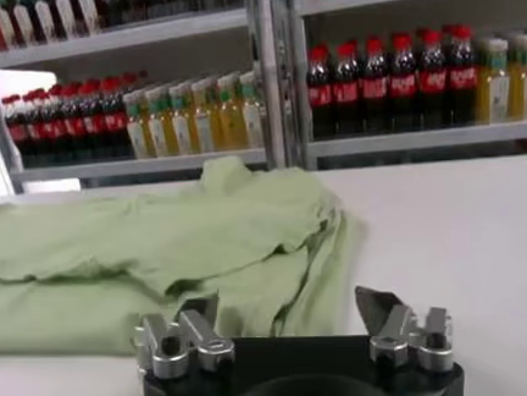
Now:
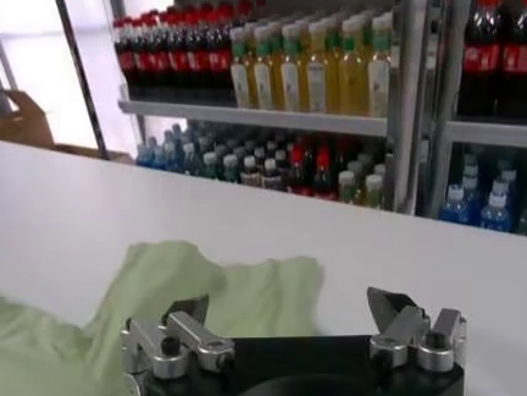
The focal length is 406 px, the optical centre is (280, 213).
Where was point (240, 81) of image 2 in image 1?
[137, 136]
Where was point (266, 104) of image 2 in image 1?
[163, 152]
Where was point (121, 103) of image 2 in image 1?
[12, 174]
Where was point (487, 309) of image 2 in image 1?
[341, 194]
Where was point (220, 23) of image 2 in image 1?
[112, 91]
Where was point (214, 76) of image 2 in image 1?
[111, 135]
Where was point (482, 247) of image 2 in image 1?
[335, 176]
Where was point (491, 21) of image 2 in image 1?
[321, 70]
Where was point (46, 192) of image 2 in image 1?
[4, 214]
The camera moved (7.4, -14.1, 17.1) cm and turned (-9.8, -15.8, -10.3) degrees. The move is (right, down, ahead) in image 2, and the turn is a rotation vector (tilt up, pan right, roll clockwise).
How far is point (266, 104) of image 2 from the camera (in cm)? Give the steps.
In image 1: (163, 152)
Lens distortion: small
With the camera's turn undone = (163, 152) rotated by (9.8, 15.8, 10.3) degrees = (294, 72)
Disparity in y = 72 − 104 = -32 px
Pixels from centre = 72 − 213 = -141 px
Depth = (focal length × move down − pixels from centre × move ahead) ÷ disparity = (406 × (-14.1) − (-141) × 17.1) ÷ (-32) = (-5724.6 − (-2411.1)) ÷ (-32) = -3313.5 ÷ (-32) = 103.5 cm
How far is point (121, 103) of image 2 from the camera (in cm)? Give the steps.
In image 1: (12, 174)
Lens distortion: small
With the camera's turn undone = (12, 174) rotated by (9.8, 15.8, 10.3) degrees = (160, 77)
Disparity in x = 160 − 121 = 39 px
Pixels from centre = 160 − 280 = -120 px
Depth = (focal length × move right − pixels from centre × move ahead) ÷ disparity = (406 × 7.4 − (-120) × 17.1) ÷ 39 = (3004.4 − (-2052)) ÷ 39 = 5056.4 ÷ 39 = 129.7 cm
